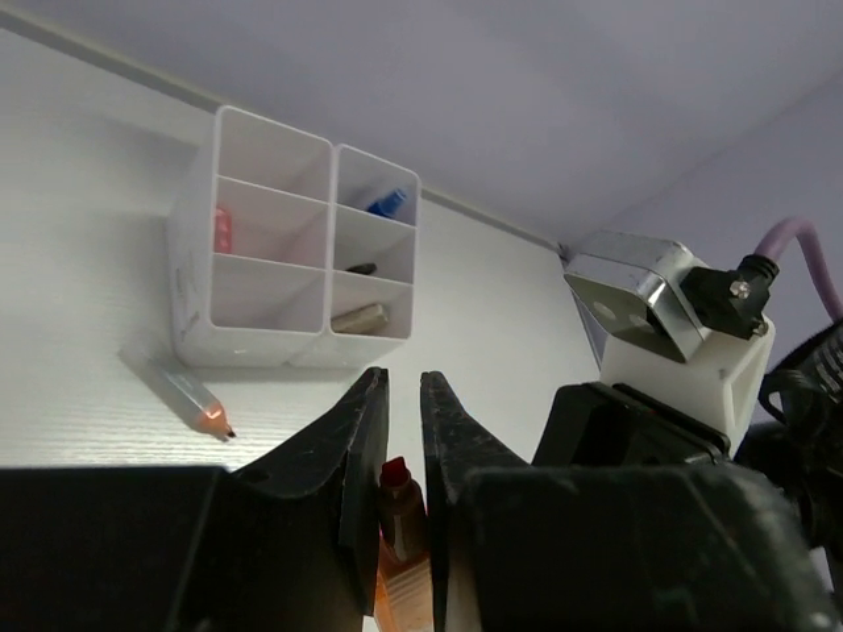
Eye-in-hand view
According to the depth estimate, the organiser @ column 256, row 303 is 429 millimeters from the camera.
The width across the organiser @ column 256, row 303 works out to 213 millimeters.
